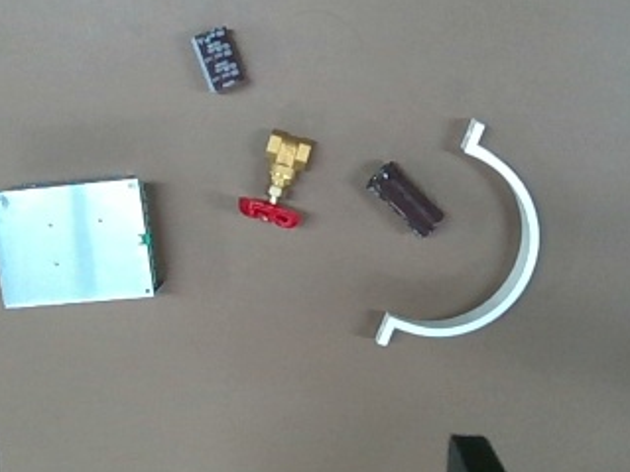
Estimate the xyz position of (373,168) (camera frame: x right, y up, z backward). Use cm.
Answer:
(4.7, 5.7, -63.2)

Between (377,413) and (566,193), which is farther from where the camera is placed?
(377,413)

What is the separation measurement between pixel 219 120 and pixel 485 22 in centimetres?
22.7

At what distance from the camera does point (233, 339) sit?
26.30 inches

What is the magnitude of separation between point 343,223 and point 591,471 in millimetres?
309

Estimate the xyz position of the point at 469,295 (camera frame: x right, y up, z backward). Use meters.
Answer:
(0.129, -0.050, -0.655)

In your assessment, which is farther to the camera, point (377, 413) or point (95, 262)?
point (377, 413)

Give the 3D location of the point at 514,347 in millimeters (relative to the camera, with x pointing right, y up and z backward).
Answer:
(169, -94, -665)

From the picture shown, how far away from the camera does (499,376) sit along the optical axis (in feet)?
2.201

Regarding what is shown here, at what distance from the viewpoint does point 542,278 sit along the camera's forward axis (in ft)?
2.135

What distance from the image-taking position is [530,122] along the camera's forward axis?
0.621 meters

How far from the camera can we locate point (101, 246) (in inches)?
24.24

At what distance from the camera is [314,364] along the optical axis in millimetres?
672

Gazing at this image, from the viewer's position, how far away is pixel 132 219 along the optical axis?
24.01 inches

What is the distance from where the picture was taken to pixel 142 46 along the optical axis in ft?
2.007

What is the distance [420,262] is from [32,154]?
0.341 metres

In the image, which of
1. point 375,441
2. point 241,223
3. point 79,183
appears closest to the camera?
point 79,183

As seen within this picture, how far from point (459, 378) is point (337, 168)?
0.211 m

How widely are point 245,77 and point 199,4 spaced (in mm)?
69

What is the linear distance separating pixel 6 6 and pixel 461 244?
426 mm

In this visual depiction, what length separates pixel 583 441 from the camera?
2.242 feet

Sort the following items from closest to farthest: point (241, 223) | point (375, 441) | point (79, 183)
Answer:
point (79, 183) → point (241, 223) → point (375, 441)

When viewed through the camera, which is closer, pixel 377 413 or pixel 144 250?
pixel 144 250
